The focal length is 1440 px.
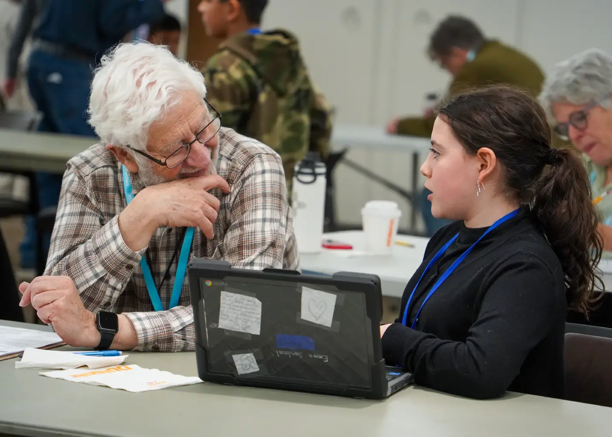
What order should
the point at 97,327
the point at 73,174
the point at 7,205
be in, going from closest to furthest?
the point at 97,327 → the point at 73,174 → the point at 7,205

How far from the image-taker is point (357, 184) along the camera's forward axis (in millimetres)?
12672

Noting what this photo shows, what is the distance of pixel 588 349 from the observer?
2888 millimetres

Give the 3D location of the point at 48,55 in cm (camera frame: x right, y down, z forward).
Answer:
(-153, -97, 853)

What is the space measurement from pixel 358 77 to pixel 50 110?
13.3ft

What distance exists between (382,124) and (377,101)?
0.68 feet

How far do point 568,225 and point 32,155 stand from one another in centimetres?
457

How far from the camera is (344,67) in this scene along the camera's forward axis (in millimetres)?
12318

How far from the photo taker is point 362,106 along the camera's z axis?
40.6ft

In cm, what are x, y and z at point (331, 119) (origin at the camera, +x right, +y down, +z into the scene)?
(12, -47, 682)

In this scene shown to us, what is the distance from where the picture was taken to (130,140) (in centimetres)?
310

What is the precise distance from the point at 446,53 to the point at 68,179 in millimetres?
5909

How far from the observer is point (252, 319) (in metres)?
2.32

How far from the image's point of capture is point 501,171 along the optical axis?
2.68m

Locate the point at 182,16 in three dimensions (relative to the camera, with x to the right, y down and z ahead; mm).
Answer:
(-1060, -1737, 12339)

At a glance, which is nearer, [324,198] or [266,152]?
[266,152]

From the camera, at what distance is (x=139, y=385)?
7.89ft

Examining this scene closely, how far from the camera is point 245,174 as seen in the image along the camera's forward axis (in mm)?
3238

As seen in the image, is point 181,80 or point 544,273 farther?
point 181,80

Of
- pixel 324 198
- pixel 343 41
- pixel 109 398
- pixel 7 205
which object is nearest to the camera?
pixel 109 398

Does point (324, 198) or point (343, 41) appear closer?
point (324, 198)

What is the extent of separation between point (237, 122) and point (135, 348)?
3041 mm

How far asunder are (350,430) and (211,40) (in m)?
11.0
